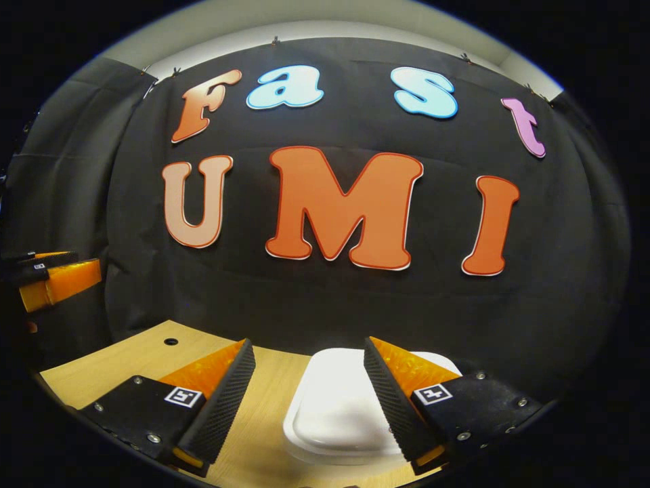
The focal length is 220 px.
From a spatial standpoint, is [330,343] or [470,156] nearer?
[470,156]

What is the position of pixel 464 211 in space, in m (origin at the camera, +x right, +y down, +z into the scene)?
(0.335, -0.090, 0.431)

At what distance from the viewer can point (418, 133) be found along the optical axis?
0.41m

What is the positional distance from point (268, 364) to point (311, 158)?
64.5 centimetres

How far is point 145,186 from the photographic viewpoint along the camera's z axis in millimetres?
541

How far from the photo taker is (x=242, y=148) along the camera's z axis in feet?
1.56

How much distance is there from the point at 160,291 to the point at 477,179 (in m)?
1.10

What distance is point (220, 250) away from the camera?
0.55 metres

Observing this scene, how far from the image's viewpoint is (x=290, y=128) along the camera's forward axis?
0.45 m

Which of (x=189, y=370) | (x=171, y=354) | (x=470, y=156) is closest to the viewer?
(x=189, y=370)

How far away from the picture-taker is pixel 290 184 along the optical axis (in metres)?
0.47

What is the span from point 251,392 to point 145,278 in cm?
59.7

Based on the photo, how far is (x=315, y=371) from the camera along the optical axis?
24.1 cm

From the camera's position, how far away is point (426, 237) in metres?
0.46

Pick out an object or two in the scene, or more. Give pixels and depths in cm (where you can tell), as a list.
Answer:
- wooden desktop (127, 359)
- black cloth wall (344, 298): 52.2 cm
- white bin (344, 407)

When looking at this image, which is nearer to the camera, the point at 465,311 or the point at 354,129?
the point at 354,129

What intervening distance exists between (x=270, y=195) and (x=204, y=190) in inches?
8.06

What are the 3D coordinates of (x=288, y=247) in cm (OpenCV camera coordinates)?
(-8.7, 0.8, 50.7)
